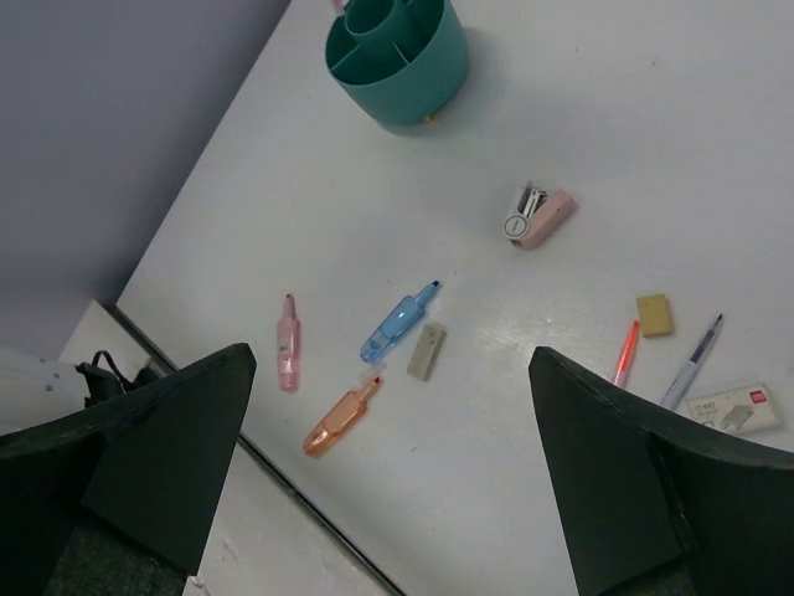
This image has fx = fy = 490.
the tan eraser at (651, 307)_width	2.4 cm
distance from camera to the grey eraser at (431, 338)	48.4 cm
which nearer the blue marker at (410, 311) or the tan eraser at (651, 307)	The tan eraser
